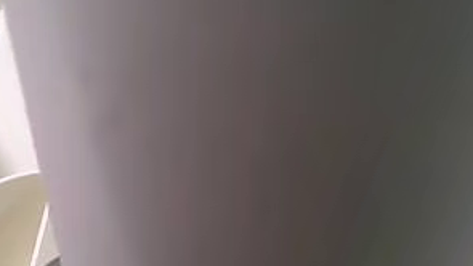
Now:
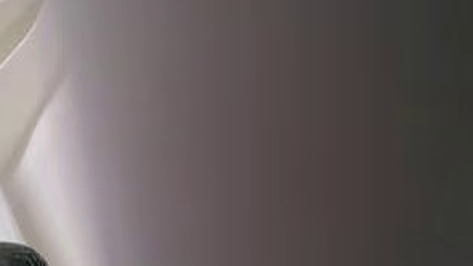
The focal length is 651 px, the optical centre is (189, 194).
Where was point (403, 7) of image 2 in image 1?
out of view
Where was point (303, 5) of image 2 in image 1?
out of view
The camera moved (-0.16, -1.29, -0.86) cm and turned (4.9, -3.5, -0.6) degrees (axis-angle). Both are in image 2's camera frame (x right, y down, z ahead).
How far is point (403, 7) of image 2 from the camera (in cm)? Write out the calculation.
In image 1: out of view, so can't triangulate
Depth ≈ 5.9 cm
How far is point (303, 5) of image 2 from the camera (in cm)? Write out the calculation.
In image 1: out of view, so can't triangulate
Depth ≈ 6.2 cm
